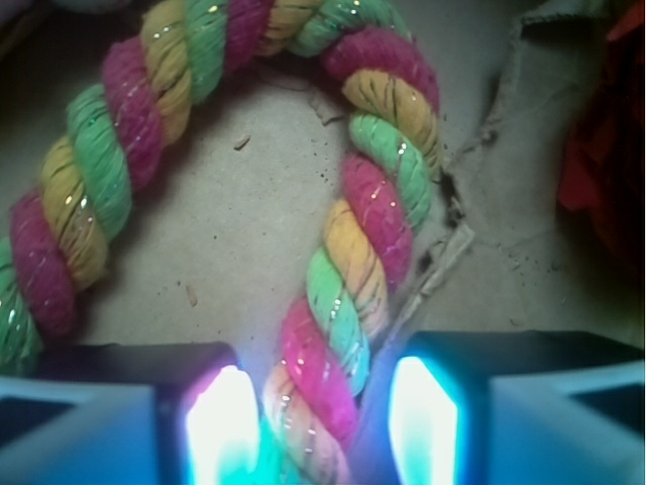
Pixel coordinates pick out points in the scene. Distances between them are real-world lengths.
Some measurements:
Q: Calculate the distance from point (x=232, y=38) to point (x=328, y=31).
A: 1.8 cm
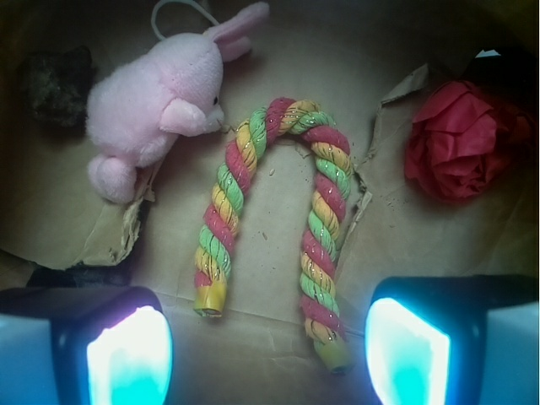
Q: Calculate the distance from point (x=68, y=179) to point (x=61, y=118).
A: 3.0 cm
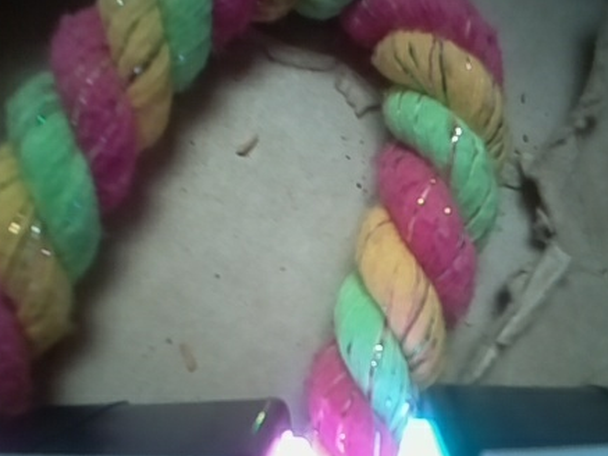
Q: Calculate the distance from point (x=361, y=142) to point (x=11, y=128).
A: 4.8 cm
